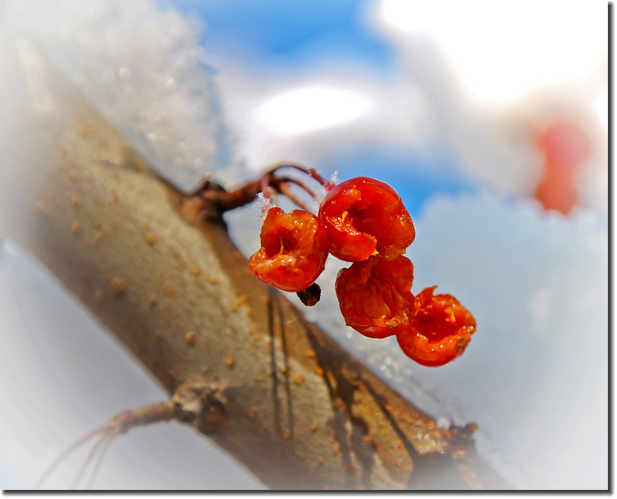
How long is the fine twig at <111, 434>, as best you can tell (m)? 0.020 m.
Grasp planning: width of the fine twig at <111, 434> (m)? 0.002 m.
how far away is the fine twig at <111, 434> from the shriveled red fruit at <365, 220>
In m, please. 0.041 m.
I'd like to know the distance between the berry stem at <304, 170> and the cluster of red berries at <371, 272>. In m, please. 0.013 m.
